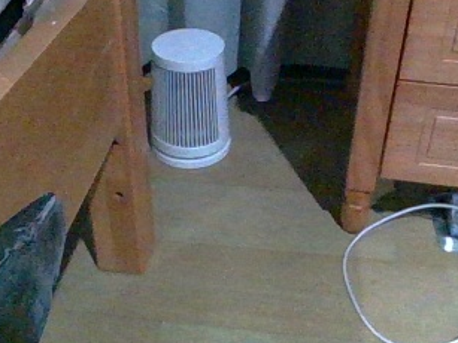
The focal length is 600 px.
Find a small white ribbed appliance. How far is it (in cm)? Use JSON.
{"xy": [191, 117], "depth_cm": 89.6}
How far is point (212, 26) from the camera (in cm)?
98.2
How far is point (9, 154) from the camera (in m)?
0.361
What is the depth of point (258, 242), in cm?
83.2
